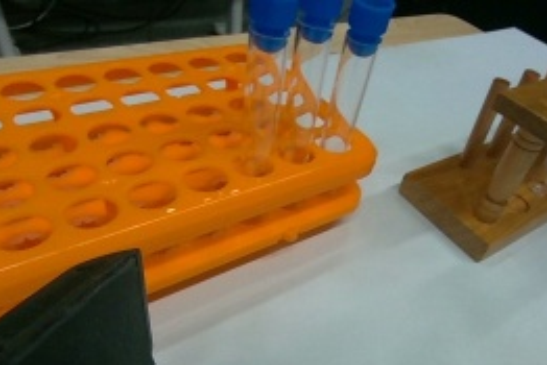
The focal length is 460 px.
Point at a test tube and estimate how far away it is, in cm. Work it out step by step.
Pixel: (257, 90)
Edges: (245, 86), (282, 88)
Apparent span = sqrt((282 - 245)**2 + (88 - 86)**2) = 37 px
Actual span ~ 1.4 cm
Distance = focal length * actual span / apparent span = 460 * 1.4 / 37 = 17.4 cm
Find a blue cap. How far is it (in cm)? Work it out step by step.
Pixel: (274, 21)
Edges: (251, 26), (291, 26)
Apparent span = 291 - 251 = 40 px
Actual span ~ 1.3 cm
Distance = focal length * actual span / apparent span = 460 * 1.3 / 40 = 14.9 cm
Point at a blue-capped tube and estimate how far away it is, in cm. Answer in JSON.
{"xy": [299, 86], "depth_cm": 18.7}
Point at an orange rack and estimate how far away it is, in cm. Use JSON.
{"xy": [59, 165], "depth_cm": 17.7}
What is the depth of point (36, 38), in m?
1.543
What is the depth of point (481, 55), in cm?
46.7
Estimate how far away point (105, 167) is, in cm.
18.0
